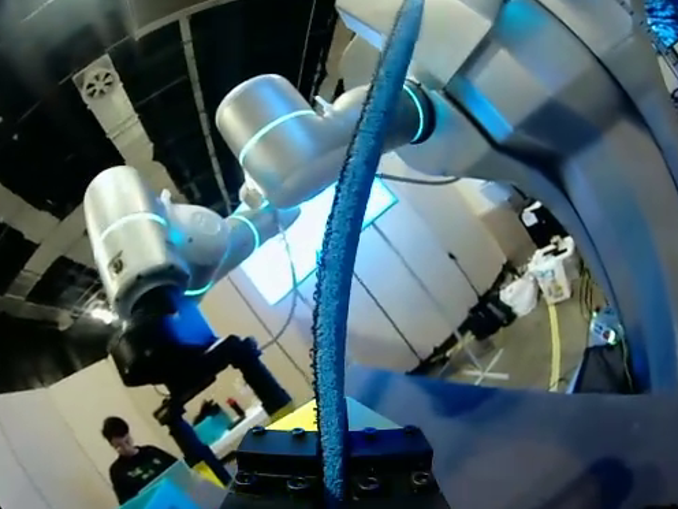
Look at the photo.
(1) Along the viewing direction, how far away is the spot at (126, 454) (feet)?
Solution: Roughly 3.8 feet from the viewpoint.
(2) Along the viewing direction, how far away is the spot at (521, 251) (feet)?
Solution: Roughly 8.5 feet from the viewpoint.
(3) Along the viewing direction, how far away is the spot at (142, 486) (feet)?
Solution: Roughly 3.3 feet from the viewpoint.
(4) Along the viewing direction, how far away is the spot at (391, 237) (feet)?
Solution: Roughly 7.9 feet from the viewpoint.
(5) Along the viewing direction, how far away is the spot at (491, 304) (feet)?
Solution: Roughly 6.7 feet from the viewpoint.
(6) Along the viewing direction, how far away is the spot at (295, 253) (feet)?
Solution: Roughly 5.8 feet from the viewpoint.
(7) How far away does the spot at (514, 251) sit from the point where this was shot (feet)?
Solution: Around 8.7 feet.
